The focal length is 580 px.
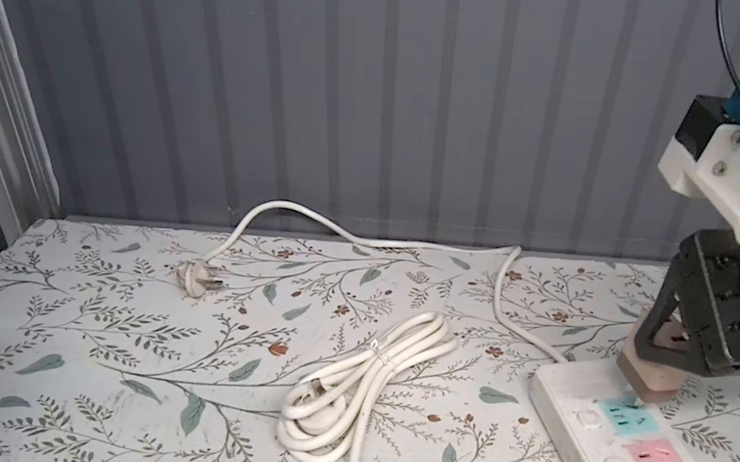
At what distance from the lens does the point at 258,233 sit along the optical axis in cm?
68.0

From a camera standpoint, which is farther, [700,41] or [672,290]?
[700,41]

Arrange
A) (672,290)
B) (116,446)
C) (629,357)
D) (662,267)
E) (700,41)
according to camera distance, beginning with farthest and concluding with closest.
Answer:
(662,267) > (700,41) > (116,446) > (629,357) > (672,290)

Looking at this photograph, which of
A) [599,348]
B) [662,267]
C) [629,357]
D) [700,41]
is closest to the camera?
[629,357]

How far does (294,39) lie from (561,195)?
319 mm

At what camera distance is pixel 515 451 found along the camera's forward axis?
1.293 feet

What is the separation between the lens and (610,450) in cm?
35.5

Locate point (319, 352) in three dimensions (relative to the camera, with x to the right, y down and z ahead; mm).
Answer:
(-40, 98, 484)

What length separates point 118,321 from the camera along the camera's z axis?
1.692 feet

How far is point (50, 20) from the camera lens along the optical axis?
62.7cm

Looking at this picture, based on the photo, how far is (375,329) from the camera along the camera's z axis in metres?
0.513

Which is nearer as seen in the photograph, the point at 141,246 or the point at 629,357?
the point at 629,357

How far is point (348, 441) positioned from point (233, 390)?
10.7 centimetres

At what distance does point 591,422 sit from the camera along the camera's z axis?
14.81 inches

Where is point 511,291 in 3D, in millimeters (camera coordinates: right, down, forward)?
(145, 59, 568)

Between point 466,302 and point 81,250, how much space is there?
0.380m

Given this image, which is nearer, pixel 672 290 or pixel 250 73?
pixel 672 290

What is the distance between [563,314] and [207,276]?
0.338 meters

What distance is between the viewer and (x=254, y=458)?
1.277 feet

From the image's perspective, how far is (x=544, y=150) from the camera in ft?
2.068

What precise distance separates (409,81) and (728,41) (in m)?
0.316

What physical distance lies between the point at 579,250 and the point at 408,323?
0.973 feet

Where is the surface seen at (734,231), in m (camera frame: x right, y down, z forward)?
(0.191, 0.000, 0.284)
